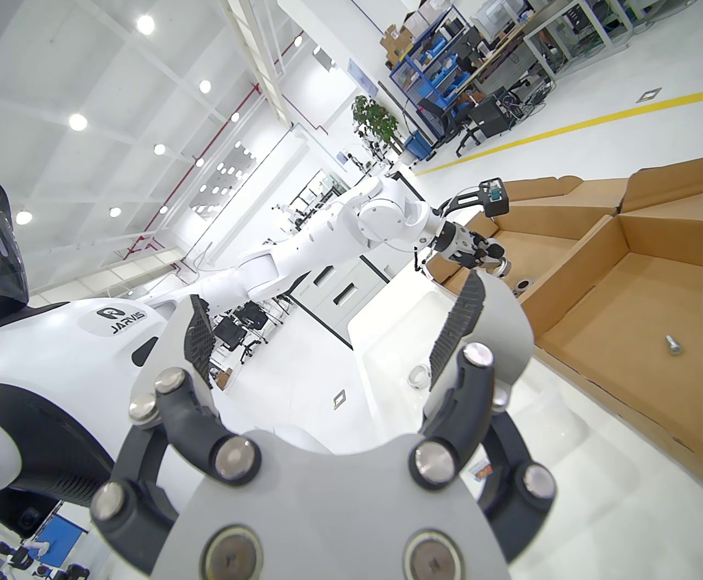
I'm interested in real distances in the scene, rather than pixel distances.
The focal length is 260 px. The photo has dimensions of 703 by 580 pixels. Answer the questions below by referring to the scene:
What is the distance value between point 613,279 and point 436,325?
0.309 metres

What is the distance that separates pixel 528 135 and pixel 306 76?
190.55 inches

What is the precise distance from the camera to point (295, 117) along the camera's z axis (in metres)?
5.652

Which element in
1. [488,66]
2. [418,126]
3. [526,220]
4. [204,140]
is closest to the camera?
[526,220]

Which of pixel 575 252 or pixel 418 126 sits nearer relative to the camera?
pixel 575 252

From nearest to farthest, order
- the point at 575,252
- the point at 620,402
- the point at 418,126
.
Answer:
the point at 620,402
the point at 575,252
the point at 418,126

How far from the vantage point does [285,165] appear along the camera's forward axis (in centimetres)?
571.8

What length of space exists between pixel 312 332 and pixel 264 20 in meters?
5.016

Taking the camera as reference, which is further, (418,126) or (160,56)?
(418,126)

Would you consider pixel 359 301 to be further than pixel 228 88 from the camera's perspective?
No

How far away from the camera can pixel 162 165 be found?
15.690 ft

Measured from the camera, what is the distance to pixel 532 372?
1.141 feet

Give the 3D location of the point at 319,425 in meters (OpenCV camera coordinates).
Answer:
(-0.149, 1.113, 2.035)

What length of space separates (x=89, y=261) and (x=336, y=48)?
568.9 centimetres

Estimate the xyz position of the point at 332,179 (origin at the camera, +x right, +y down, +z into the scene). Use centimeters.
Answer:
(-16.3, -221.3, 568.4)

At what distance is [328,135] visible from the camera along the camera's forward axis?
18.632 ft

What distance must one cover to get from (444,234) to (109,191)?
5.571 meters

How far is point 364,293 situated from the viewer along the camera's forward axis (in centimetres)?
120.8

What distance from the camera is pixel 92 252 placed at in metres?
4.716

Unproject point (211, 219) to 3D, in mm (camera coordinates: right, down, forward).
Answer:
(-2888, -1419, 5948)

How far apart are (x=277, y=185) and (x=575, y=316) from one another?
607.9 cm

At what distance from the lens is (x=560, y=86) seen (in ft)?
8.690

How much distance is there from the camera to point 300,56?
17.364ft
